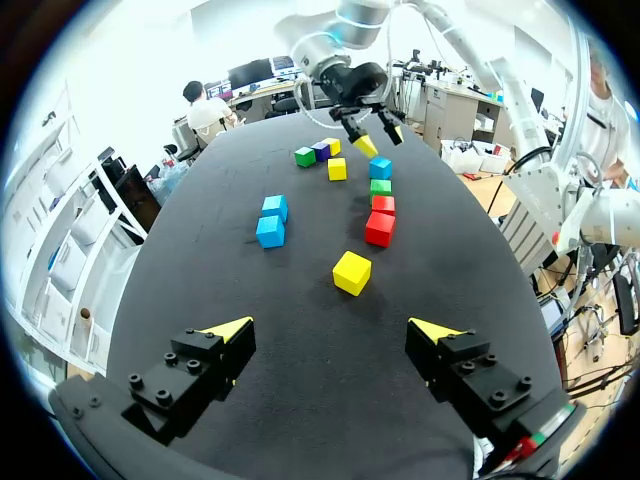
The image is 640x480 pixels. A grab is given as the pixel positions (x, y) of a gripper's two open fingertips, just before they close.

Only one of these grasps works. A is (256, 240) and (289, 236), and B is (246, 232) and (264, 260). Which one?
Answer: A

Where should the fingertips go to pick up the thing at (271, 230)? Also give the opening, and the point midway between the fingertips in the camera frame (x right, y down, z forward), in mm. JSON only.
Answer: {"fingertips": [[255, 238], [291, 233]], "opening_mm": 52, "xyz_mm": [-79, -12, 286]}

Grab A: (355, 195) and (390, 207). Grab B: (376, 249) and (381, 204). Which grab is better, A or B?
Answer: B

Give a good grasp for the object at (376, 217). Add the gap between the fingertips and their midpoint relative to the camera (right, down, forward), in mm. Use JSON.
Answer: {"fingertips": [[363, 221], [401, 228]], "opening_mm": 53, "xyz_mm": [71, -27, 280]}

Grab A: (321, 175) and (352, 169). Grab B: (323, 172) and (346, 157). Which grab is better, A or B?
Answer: A

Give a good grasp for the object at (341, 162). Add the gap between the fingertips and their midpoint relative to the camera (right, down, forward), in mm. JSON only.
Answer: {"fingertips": [[323, 174], [351, 172]], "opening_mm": 50, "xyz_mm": [14, -130, 370]}

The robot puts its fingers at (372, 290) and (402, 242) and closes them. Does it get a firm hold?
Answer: No

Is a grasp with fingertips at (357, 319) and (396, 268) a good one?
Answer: No

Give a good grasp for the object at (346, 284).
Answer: [[330, 303], [363, 250]]

